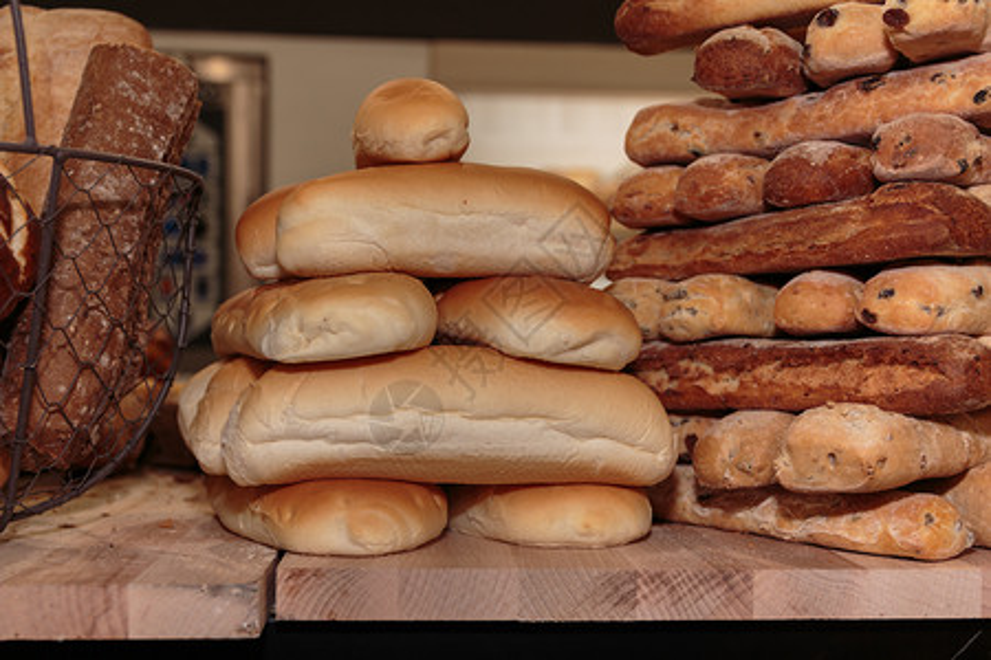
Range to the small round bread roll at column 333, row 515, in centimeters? 101.9
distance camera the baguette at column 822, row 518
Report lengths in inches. 42.0
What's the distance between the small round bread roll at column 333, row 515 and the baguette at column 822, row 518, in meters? 0.330
